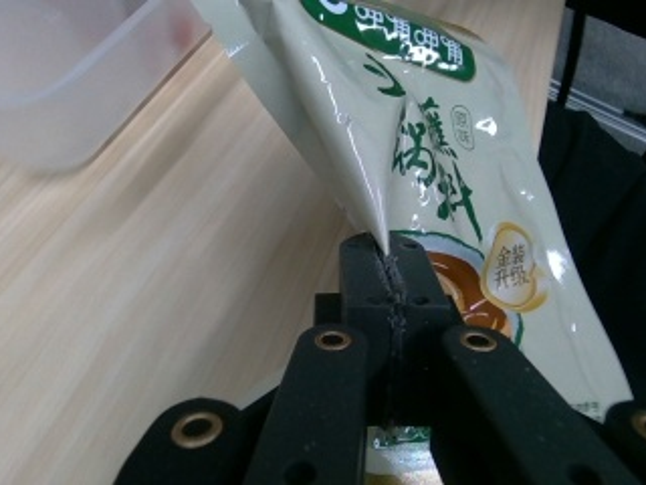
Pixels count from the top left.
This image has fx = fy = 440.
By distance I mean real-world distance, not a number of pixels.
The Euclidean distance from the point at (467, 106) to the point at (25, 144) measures 161mm.
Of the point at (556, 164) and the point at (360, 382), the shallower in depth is the point at (360, 382).
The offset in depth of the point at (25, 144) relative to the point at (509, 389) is 104mm.
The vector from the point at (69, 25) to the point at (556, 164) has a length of 334mm.
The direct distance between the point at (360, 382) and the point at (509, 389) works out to 21mm.
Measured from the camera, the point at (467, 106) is 151mm away.
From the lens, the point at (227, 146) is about 210mm away.
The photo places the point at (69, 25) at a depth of 227mm.
